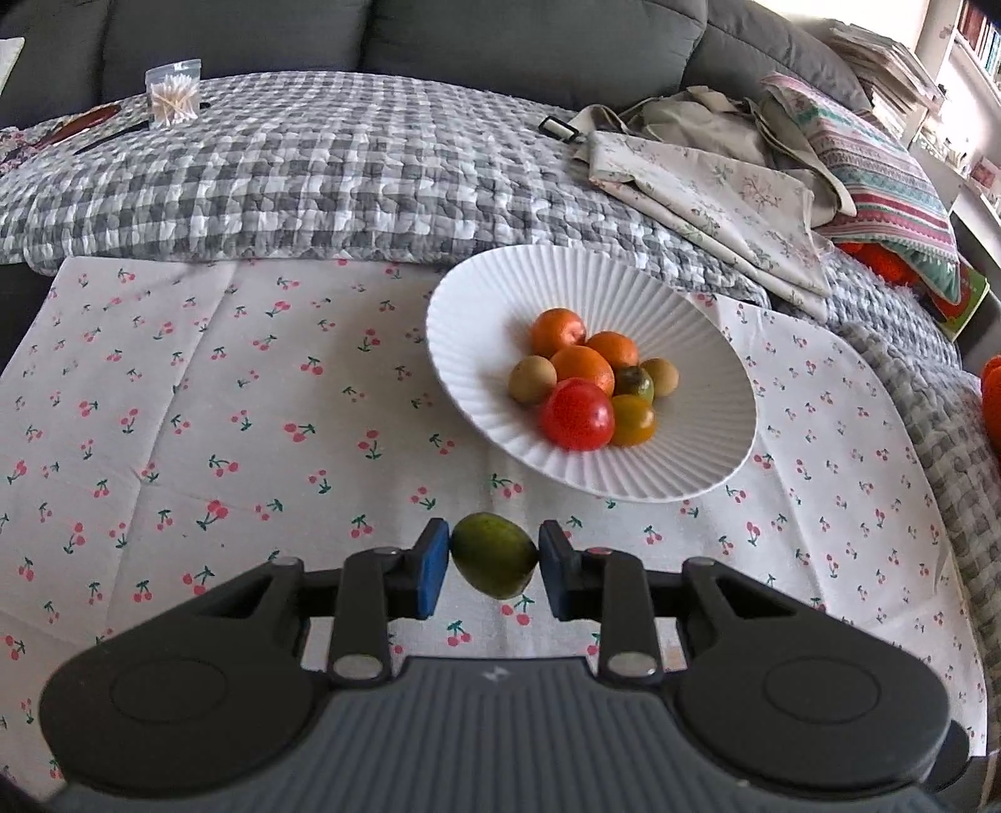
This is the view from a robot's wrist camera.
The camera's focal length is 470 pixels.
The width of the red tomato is 0.037 metres.
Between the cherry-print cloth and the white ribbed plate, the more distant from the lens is the white ribbed plate.
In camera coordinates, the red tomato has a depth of 0.221 metres.
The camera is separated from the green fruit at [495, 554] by 0.134 metres.
